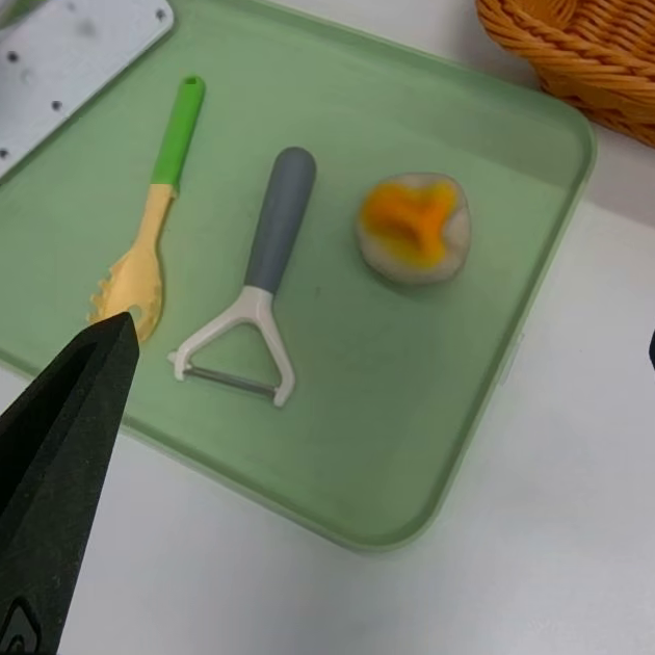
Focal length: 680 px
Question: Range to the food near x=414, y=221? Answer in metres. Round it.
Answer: 0.33 metres, roughly.

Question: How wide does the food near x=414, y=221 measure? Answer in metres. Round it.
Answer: Probably around 0.06 metres.

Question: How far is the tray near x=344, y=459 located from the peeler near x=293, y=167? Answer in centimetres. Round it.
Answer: They're about 16 centimetres apart.

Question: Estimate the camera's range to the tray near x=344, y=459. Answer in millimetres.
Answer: Roughly 349 millimetres.

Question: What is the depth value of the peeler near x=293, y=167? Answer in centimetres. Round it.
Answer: Maybe 37 centimetres.

